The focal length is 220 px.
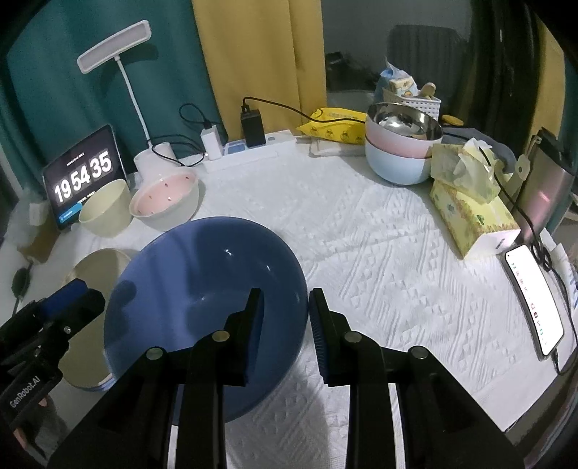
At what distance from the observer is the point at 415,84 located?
0.997ft

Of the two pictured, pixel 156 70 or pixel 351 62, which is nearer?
pixel 156 70

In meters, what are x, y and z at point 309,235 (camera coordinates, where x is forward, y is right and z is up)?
(0.275, 0.029, 0.000)

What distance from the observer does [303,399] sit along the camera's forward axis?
152 mm

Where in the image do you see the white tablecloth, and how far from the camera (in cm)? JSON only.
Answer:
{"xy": [379, 267], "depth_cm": 22.9}

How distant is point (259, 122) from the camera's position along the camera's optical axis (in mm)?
375

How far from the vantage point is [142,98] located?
325mm

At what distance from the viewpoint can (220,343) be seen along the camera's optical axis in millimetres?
72

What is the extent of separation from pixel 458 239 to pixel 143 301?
0.34 meters

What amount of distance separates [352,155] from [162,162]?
0.39 meters

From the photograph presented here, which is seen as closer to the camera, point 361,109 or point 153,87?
point 153,87

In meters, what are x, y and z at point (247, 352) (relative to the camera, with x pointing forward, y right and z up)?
(0.072, -0.014, -0.042)

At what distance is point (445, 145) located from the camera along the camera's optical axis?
0.20 meters

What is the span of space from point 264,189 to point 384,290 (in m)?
0.23

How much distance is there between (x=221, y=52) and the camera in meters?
0.29

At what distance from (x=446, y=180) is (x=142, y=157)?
1.779 ft

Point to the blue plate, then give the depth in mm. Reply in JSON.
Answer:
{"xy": [202, 310], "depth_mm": 190}

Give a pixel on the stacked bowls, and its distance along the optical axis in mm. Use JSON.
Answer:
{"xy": [401, 152], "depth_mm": 248}

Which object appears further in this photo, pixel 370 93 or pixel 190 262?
pixel 370 93

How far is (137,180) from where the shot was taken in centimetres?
45.1
